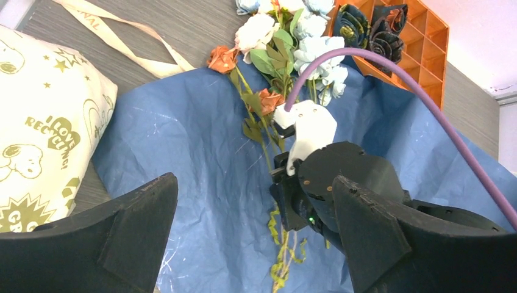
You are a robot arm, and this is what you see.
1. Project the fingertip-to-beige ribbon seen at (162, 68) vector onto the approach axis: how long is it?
25 cm forward.
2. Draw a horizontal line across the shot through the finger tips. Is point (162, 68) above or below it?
Point (162, 68) appears above the finger tips in the shot.
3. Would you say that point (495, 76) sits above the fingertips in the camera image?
Yes.
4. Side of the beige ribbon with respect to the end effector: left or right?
The beige ribbon? left.
